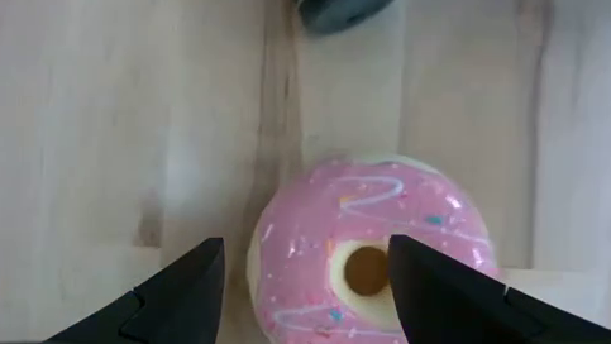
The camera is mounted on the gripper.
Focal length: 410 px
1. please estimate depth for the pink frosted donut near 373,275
5.4 inches
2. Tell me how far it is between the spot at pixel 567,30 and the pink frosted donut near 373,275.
4.9 inches
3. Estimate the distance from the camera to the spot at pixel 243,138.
6.2 inches
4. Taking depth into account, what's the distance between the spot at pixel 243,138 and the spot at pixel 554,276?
5.2 inches
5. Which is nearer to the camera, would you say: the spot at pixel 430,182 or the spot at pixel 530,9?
The spot at pixel 430,182
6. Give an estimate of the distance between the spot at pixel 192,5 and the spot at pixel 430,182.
4.3 inches
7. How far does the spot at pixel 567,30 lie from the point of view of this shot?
6.6 inches
